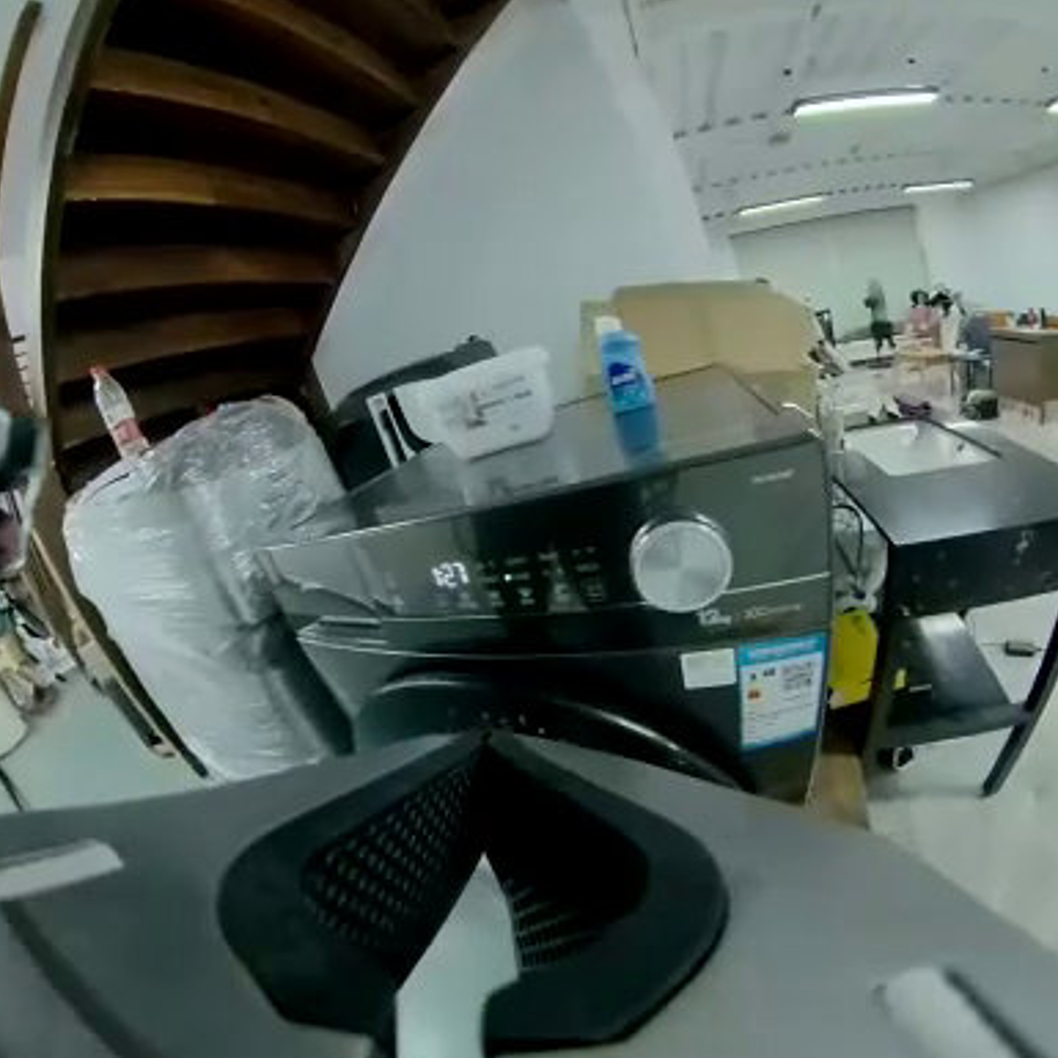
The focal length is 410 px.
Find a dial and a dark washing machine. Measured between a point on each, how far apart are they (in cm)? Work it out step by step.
Dial: at (677, 556), depth: about 24.4 cm
Dark washing machine: at (630, 600), depth: about 28.4 cm
Offset in the image plane: about 3.7 cm
Depth offset = 28.4 - 24.4 = 4.0 cm
Total distance = sqrt(offset in the image plane^2 + depth offset^2) = sqrt(3.7^2 + 4.0^2) = 5.4 cm
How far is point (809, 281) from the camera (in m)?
4.09
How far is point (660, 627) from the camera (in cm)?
28.4
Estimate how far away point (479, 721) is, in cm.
35.6
